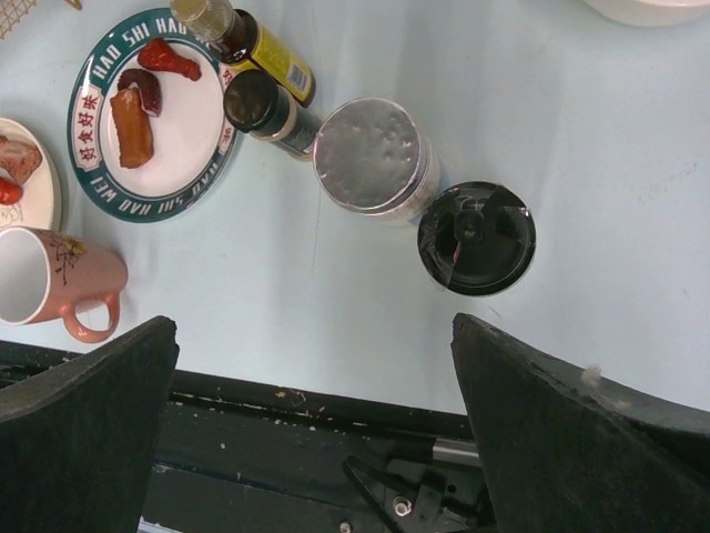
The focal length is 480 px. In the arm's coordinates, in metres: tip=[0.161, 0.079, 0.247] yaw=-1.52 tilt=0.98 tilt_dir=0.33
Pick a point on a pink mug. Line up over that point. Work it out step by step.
Pink mug: at (50, 274)
Going straight down, the gripper lands at: (429, 303)
Offset right in the picture ≈ -0.278 m
Offset up in the picture ≈ 0.021 m
Picture right, in the arm's axes = (cos(yaw), sin(yaw)) = (cos(-1.52), sin(-1.52)) = (0.051, -0.999)
Picture up, in the arm's axes = (-sin(yaw), cos(yaw)) = (0.999, 0.051)
Move = offset right × picture right + offset up × picture up = -0.278 × (0.051, -0.999) + 0.021 × (0.999, 0.051) = (0.007, 0.279) m
New position = tip + move = (0.161, 0.079) + (0.007, 0.279) = (0.168, 0.358) m
Distance to move = √(0.007² + 0.279²) = 0.279 m
Already lined up (within 0.02 m)? 0.279 ≥ 0.02, so no
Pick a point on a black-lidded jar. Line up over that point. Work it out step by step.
Black-lidded jar: at (266, 116)
Going straight down, the gripper lands at: (429, 303)
Offset right in the picture ≈ -0.086 m
Offset up in the picture ≈ 0.122 m
Picture right, in the arm's axes = (cos(yaw), sin(yaw)) = (cos(-1.52), sin(-1.52)) = (0.051, -0.999)
Picture up, in the arm's axes = (-sin(yaw), cos(yaw)) = (0.999, 0.051)
Move = offset right × picture right + offset up × picture up = -0.086 × (0.051, -0.999) + 0.122 × (0.999, 0.051) = (0.117, 0.092) m
New position = tip + move = (0.161, 0.079) + (0.117, 0.092) = (0.278, 0.171) m
Distance to move = √(0.117² + 0.092²) = 0.149 m
Already lined up (within 0.02 m)? 0.149 ≥ 0.02, so no
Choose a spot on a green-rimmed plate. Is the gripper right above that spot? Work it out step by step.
Green-rimmed plate: at (142, 194)
Going straight down, the gripper lands at: (429, 303)
Offset right in the picture ≈ -0.269 m
Offset up in the picture ≈ 0.101 m
Picture right, in the arm's axes = (cos(yaw), sin(yaw)) = (cos(-1.52), sin(-1.52)) = (0.051, -0.999)
Picture up, in the arm's axes = (-sin(yaw), cos(yaw)) = (0.999, 0.051)
Move = offset right × picture right + offset up × picture up = -0.269 × (0.051, -0.999) + 0.101 × (0.999, 0.051) = (0.087, 0.274) m
New position = tip + move = (0.161, 0.079) + (0.087, 0.274) = (0.248, 0.353) m
Distance to move = √(0.087² + 0.274²) = 0.287 m
Lined up (within 0.02 m)? 0.287 ≥ 0.02, so no
